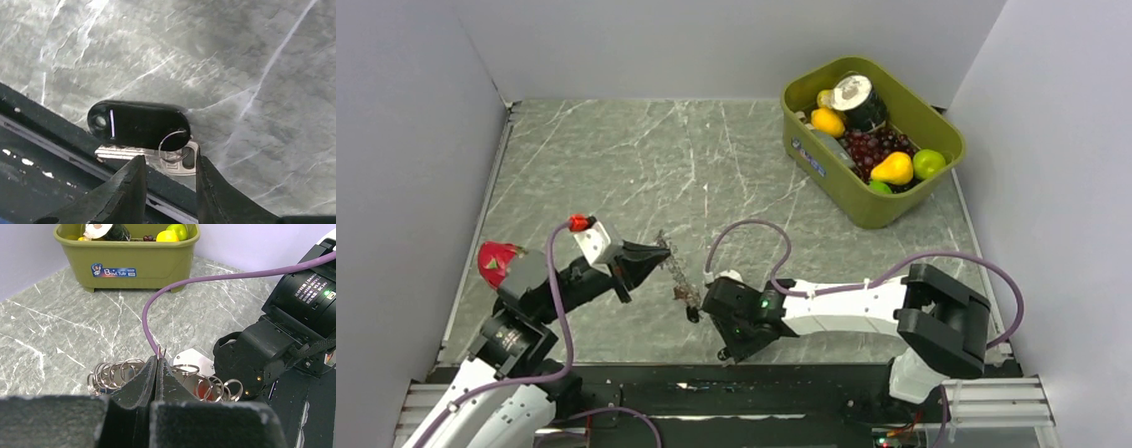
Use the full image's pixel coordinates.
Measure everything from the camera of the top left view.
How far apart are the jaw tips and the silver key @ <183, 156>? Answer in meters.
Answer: 0.008 m.
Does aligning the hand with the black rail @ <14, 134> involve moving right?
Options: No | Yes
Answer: No
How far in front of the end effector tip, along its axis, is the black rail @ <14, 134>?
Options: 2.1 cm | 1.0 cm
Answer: 2.1 cm
